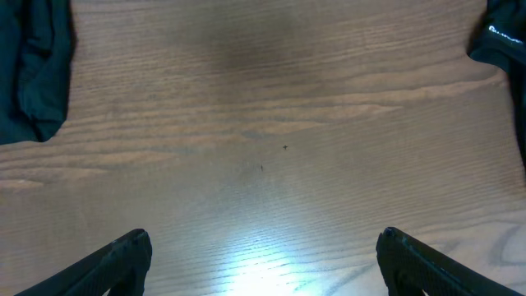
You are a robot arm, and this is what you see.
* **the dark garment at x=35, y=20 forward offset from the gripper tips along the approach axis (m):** 0.265
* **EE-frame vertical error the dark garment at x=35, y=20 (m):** up: 0.071
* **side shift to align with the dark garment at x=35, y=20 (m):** left: 0.262
